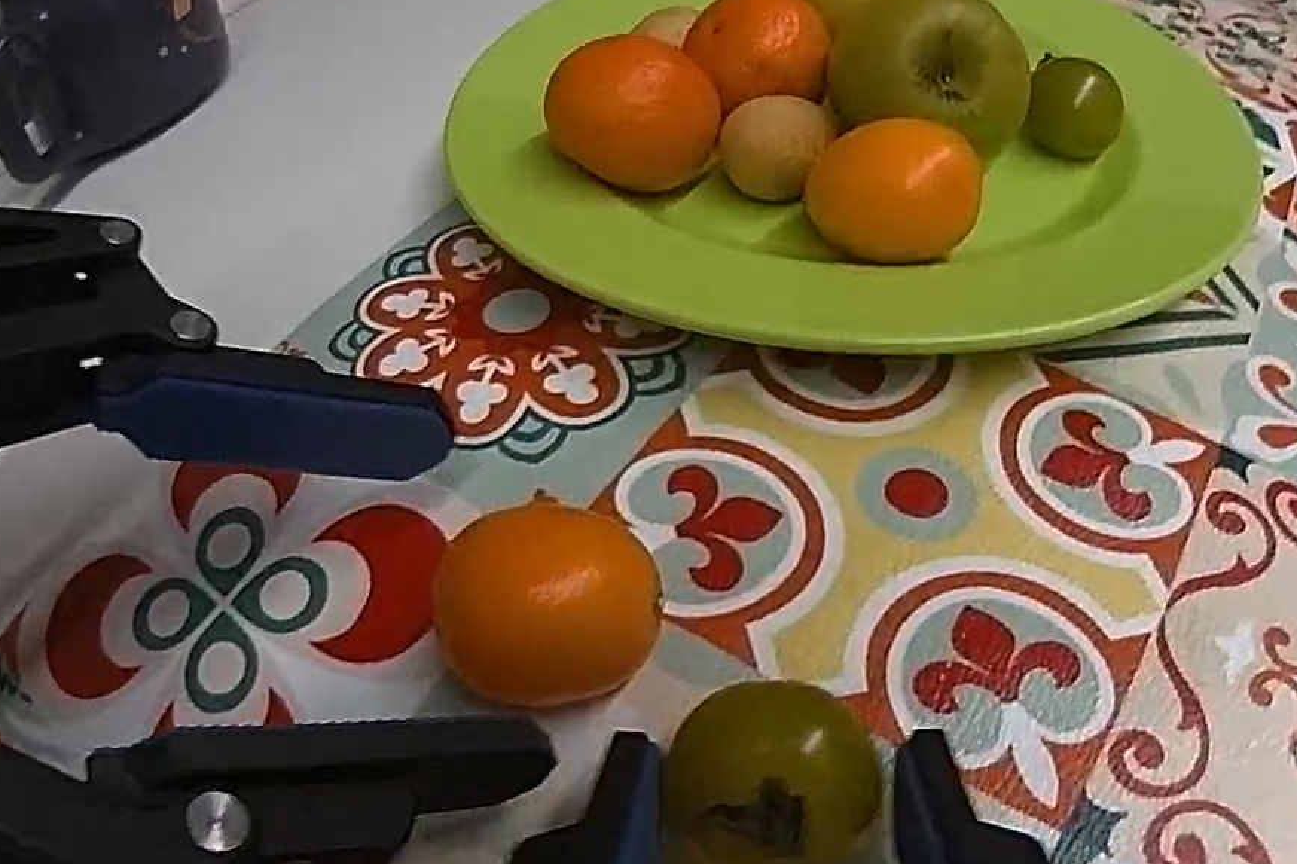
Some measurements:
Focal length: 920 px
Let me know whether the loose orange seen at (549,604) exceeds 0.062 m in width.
nope

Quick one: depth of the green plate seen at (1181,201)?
Somewhere near 19.8 cm.

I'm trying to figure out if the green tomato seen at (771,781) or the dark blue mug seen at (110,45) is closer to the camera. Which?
The green tomato is the nearer one.

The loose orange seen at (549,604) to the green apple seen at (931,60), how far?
approx 14.6 cm

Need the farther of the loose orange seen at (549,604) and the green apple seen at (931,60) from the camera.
the green apple

